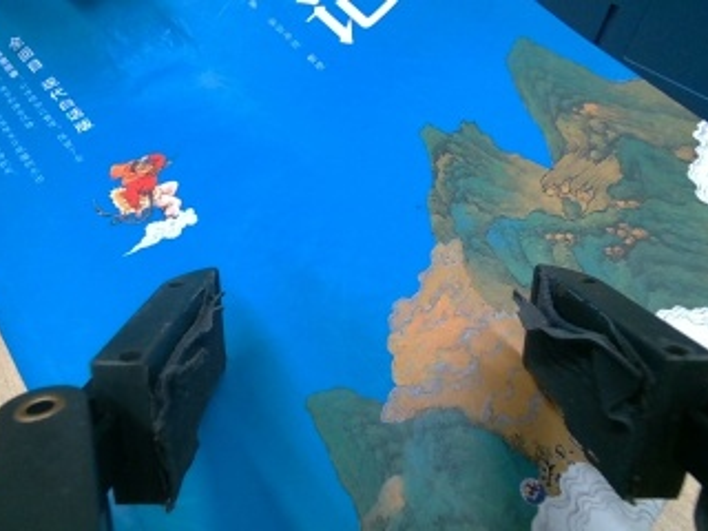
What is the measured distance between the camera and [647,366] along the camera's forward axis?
7.0cm

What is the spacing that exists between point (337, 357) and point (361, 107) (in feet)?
0.28

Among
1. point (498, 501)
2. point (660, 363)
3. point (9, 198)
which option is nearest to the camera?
point (660, 363)

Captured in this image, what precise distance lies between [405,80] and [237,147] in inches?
2.37

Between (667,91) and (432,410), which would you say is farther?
(667,91)

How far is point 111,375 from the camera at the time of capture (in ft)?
0.21

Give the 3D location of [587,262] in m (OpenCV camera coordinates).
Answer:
(0.061, -0.001, 0.127)

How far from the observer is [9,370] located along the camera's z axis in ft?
0.47

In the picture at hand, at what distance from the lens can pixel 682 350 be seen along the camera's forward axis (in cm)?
6.8

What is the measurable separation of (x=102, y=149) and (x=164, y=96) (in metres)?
0.03

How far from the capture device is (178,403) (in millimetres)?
74

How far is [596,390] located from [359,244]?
7.1 centimetres

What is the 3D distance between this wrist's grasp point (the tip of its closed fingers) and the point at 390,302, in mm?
13

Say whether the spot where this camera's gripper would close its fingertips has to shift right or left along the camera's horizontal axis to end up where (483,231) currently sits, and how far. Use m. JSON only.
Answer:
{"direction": "right", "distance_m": 0.031}

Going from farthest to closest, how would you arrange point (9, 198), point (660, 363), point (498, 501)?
1. point (9, 198)
2. point (498, 501)
3. point (660, 363)

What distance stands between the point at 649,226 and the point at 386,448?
9.3 cm

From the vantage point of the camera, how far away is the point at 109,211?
14.9cm

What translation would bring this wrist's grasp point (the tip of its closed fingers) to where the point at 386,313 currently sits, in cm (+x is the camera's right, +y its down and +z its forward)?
(0.4, 0.6, 1.0)

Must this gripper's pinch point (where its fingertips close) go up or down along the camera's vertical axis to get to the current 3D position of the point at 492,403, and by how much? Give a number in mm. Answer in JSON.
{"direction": "down", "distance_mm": 26}

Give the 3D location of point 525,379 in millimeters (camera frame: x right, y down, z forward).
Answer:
(39, 26, 111)

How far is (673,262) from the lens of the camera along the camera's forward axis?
4.98 inches

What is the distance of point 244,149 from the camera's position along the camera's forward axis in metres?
0.16

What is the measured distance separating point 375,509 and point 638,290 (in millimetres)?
85

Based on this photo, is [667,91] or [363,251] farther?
[667,91]

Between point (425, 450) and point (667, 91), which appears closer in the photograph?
point (425, 450)

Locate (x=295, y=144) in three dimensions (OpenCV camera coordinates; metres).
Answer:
(-0.019, -0.039, 0.155)

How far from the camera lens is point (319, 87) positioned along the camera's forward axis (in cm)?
16.1
